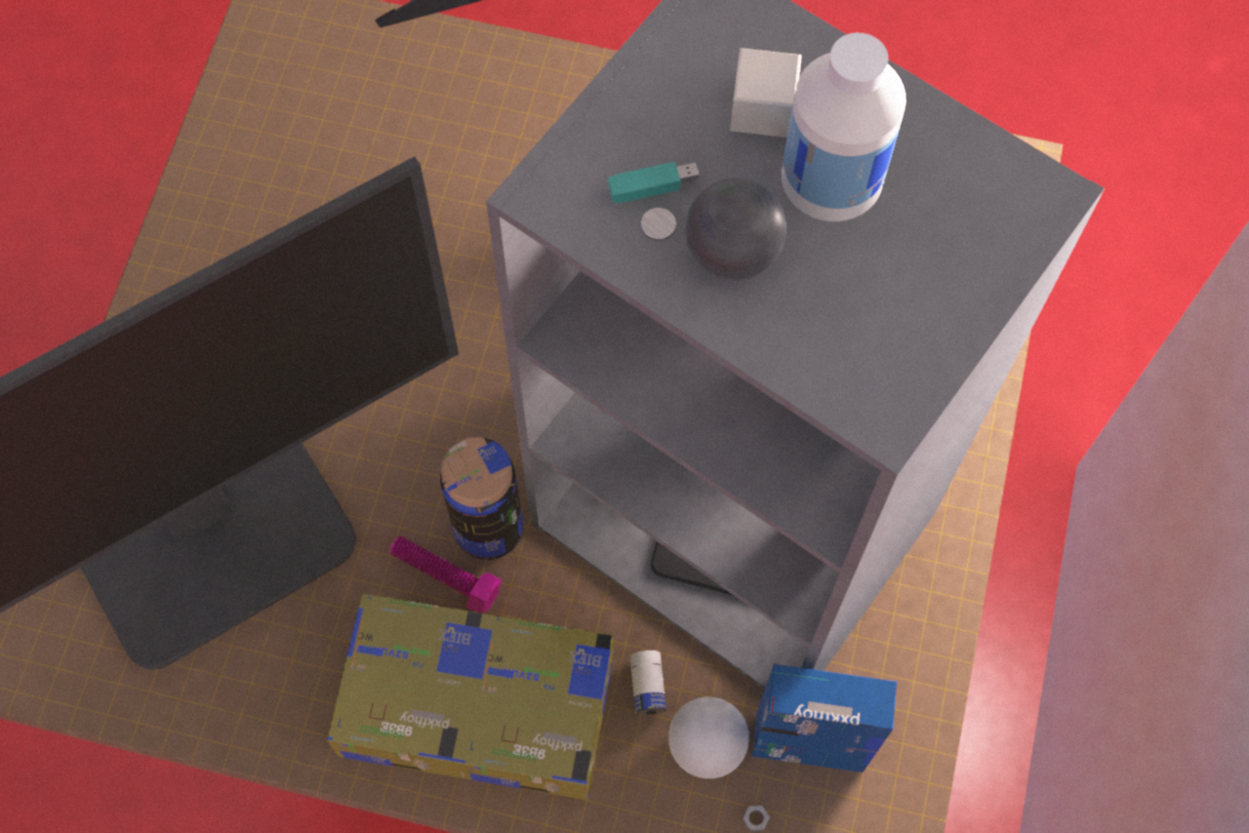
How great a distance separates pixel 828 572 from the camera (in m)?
1.318

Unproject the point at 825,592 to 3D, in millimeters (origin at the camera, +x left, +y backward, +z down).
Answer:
(-153, -1312, 133)

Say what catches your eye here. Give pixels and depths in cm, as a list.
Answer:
- box [472,695]: 141.4 cm
- cube [764,92]: 99.1 cm

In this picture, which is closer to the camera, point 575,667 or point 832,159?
point 832,159

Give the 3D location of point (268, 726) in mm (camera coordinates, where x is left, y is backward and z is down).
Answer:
(302, -1473, 263)

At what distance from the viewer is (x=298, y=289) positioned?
49.32 inches

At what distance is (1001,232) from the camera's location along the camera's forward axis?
0.998 metres

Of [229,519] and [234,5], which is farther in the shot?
[234,5]

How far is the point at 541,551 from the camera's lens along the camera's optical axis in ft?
5.028

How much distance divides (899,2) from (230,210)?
1392mm

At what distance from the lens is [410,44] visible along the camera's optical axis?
1.733 meters

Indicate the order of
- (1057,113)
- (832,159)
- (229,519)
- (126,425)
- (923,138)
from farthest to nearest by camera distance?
(1057,113) > (229,519) > (126,425) > (923,138) > (832,159)

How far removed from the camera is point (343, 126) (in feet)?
5.568

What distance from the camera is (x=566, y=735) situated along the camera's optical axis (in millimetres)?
1402

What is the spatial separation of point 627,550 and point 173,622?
398 millimetres

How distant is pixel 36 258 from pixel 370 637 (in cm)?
133.6

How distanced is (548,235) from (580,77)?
76.0 centimetres

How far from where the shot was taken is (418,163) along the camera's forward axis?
120.6cm
